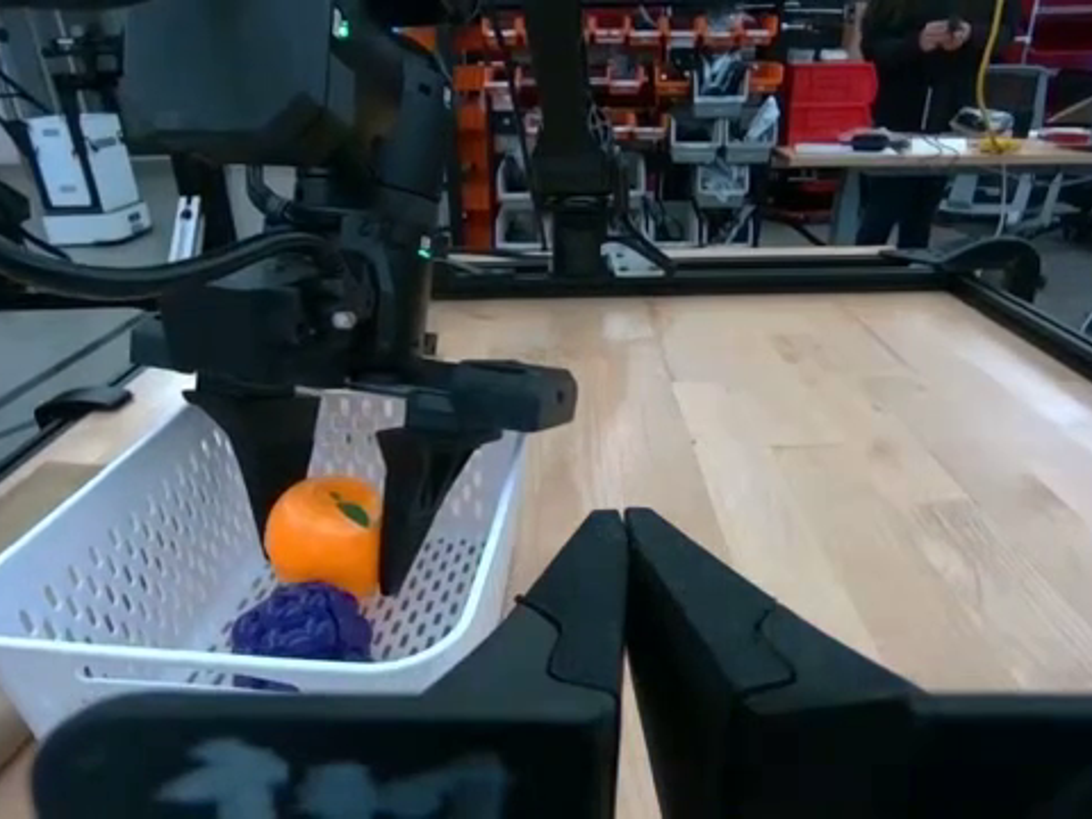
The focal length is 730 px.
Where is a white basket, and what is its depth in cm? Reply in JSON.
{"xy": [96, 615], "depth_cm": 25.4}
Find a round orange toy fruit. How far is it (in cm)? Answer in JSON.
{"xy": [324, 522], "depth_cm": 29.2}
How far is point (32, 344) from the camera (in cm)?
290.1
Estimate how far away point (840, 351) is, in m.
0.582
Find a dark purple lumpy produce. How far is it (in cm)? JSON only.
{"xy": [303, 624], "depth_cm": 25.8}
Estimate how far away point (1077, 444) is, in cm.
43.8
